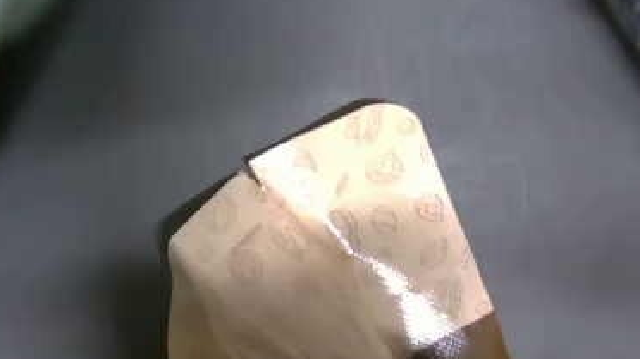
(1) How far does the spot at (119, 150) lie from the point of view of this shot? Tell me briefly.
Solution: 0.09 meters.
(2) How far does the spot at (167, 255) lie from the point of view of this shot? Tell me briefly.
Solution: 0.09 meters.
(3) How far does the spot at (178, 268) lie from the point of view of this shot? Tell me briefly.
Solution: 0.09 meters.
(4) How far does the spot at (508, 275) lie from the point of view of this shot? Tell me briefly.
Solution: 0.10 meters.
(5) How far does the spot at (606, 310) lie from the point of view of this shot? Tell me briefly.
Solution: 0.10 meters.
